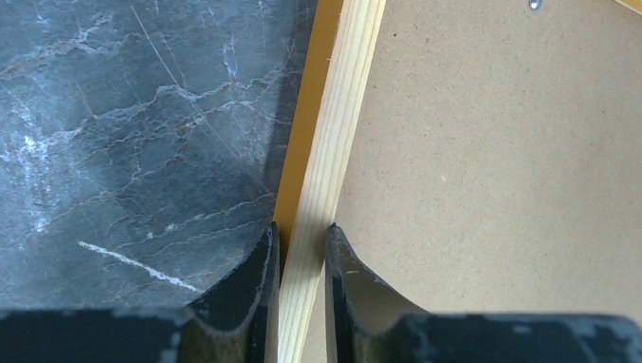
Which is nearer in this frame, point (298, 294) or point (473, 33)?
point (298, 294)

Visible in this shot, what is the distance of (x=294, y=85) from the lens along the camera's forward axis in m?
0.145

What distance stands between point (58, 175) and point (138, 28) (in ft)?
0.163

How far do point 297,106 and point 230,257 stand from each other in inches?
2.38

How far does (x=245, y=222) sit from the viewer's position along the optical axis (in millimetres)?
151

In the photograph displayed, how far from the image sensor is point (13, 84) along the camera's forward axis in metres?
0.109

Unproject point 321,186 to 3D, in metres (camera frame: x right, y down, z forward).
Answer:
(0.000, 0.002, 0.140)

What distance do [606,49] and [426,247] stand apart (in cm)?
13.2

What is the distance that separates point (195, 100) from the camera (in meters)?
0.132

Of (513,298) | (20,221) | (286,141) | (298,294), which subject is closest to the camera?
(298,294)

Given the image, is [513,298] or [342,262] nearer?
[342,262]

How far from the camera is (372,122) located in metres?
0.156

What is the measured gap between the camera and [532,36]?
0.180 metres

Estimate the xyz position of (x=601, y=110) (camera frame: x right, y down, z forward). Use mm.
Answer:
(144, -36, 213)

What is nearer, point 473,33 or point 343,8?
point 343,8

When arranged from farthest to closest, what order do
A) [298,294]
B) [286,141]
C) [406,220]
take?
[406,220], [286,141], [298,294]

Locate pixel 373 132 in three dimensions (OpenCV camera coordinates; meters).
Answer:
(0.020, -0.019, 0.158)

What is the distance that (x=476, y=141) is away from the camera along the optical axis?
0.596 feet

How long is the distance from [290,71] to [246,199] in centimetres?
4.8

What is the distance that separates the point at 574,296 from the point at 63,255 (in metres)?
0.266

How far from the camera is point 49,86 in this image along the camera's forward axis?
0.113 meters

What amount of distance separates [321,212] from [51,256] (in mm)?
86

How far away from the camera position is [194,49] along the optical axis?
128mm
